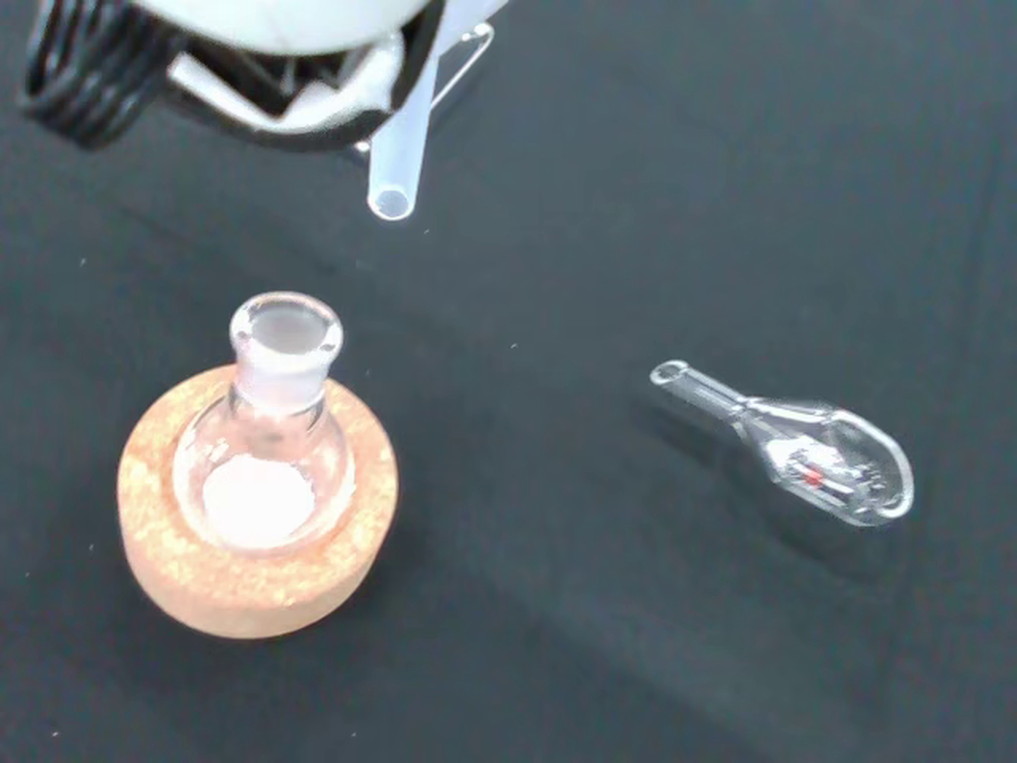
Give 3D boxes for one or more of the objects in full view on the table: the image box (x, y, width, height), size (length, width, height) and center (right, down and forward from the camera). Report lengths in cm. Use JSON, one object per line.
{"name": "clear glass pear-shaped flask", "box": [173, 292, 181, 261], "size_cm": [4.6, 4.5, 8.9], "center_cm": [-6.8, 2.3, 27.3]}
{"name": "clear glass pear-shaped flask", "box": [650, 361, 264, 165], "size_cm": [10.7, 3.3, 2.2], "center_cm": [10.6, 2.2, 37.5]}

